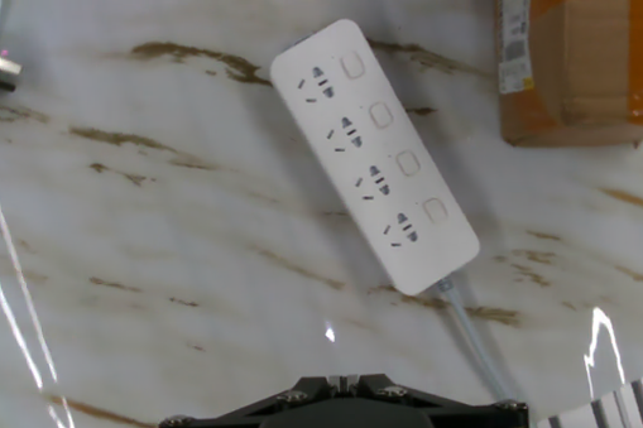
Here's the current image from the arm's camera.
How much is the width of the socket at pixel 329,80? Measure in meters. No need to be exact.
0.07 meters, roughly.

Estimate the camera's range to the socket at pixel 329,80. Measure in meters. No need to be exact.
0.42 meters or so.

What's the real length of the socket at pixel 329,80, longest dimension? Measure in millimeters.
About 206 millimeters.

